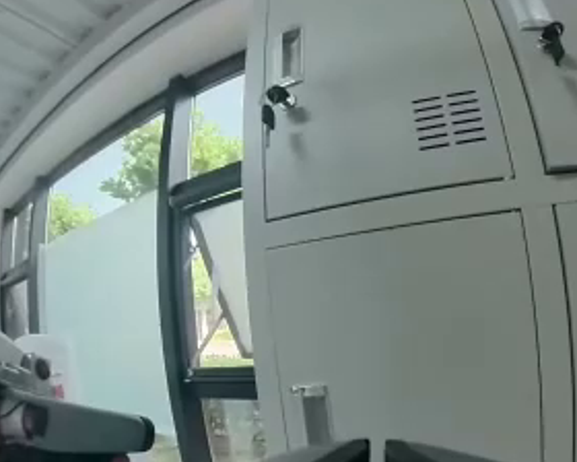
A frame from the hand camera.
Q: What is the distance between the camera and pixel (365, 432) (cm)?
A: 25.6
Q: From this vantage point, how far off is pixel (266, 281) (cm)?
A: 34.4
Q: Is pixel (571, 46) farther from the camera than pixel (225, 67)? Write 1 for yes and 0 for no.
A: 0
Q: Please compute the straight-line distance between pixel (458, 370) and pixel (225, 67). (in cm)
A: 177.5
